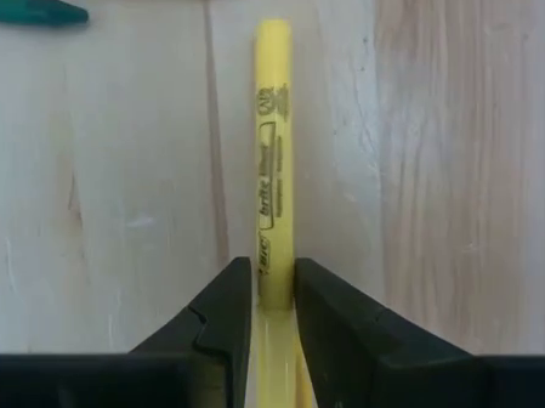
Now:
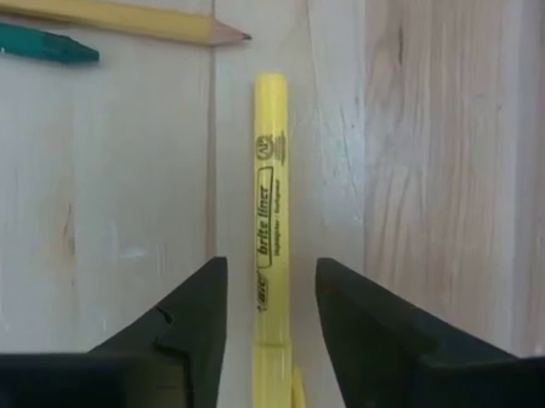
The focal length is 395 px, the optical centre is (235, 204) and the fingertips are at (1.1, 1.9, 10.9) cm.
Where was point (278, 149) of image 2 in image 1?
[280, 103]
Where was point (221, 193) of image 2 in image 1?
[225, 150]
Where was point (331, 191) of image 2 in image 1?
[343, 140]
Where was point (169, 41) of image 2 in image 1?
out of view
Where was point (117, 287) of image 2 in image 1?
[126, 257]
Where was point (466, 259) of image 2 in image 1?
[494, 203]
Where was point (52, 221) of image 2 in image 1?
[56, 196]
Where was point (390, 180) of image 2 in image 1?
[406, 125]
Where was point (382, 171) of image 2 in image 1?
[397, 116]
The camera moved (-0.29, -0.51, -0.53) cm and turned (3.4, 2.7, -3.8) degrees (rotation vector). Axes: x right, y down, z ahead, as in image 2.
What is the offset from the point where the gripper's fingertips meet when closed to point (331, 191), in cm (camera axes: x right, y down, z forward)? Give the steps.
Match in image 1: (343, 140)
Lens distortion: small
With the camera's turn undone = (343, 140) rotated by (-3.4, -2.7, 3.8) degrees = (326, 171)
Parallax in y = 171 - 191 = -20 px
Pixels from centre = 171 - 204 = -33 px
Depth = (focal length × move down - pixels from centre × move ahead) / parallax = (395 × (-0.51) - (-33) × (-0.53)) / (-20) = (-201.45 - 17.49) / (-20) = -218.94 / (-20) = 10.9 cm
Right of the camera = (x - centre x) × depth / focal length = (331 - 235) × 10.9 / 395 = 2.6 cm
Down from the camera = (y - centre y) × depth / focal length = (191 - 204) × 10.9 / 395 = -0.4 cm
Offset = (right, down, depth) - fingertips = (2.6, -0.4, 10.9) - (1.1, 1.9, 10.9) = (1.5, -2.3, 0.0) cm
Is that point where the fingertips would close? no
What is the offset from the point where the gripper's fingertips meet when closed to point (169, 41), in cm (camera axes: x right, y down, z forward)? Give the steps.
Match in image 1: out of view, so can't triangulate
Depth ≈ 11.5 cm
Right of the camera = (x - centre x) × depth / focal length = (169 - 235) × 11.5 / 395 = -1.9 cm
Down from the camera = (y - centre y) × depth / focal length = (41 - 204) × 11.5 / 395 = -4.7 cm
Offset = (right, down, depth) - fingertips = (-1.9, -4.7, 11.5) - (1.1, 1.9, 10.9) = (-3.0, -6.6, 0.6) cm
Is that point where the fingertips would close? no
